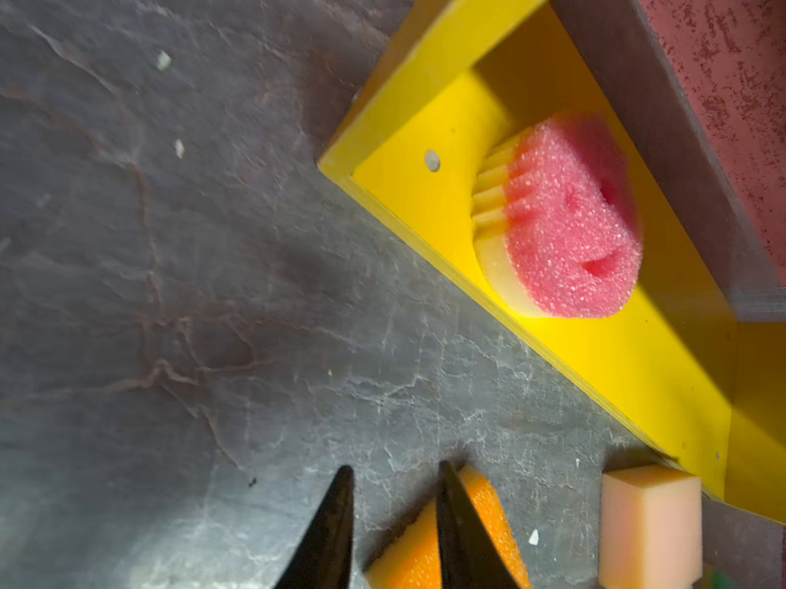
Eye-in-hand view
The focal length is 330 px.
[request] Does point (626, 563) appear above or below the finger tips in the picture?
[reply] below
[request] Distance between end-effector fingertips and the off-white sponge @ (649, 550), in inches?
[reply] 9.5 inches
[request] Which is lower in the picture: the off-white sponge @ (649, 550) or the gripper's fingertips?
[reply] the off-white sponge @ (649, 550)
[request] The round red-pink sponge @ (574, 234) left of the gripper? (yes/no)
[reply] no
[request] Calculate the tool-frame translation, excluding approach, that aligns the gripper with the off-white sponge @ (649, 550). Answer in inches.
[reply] right: 6.8 inches, down: 6.2 inches
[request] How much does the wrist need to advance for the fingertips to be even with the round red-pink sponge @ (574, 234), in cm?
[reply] 9.2 centimeters
